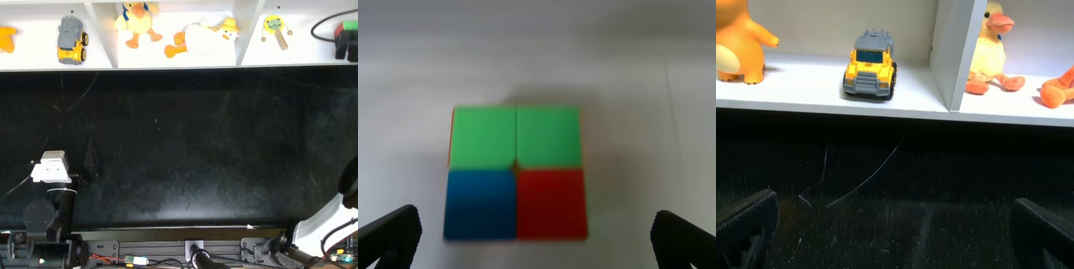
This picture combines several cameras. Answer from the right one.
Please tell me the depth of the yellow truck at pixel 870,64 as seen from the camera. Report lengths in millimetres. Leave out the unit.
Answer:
287
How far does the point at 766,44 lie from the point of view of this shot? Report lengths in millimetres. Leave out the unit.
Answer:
314
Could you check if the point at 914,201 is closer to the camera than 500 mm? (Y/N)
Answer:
Y
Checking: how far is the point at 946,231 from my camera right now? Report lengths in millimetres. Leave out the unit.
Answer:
263
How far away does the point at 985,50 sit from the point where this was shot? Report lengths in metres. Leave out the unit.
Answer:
0.345
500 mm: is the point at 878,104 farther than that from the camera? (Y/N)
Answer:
N
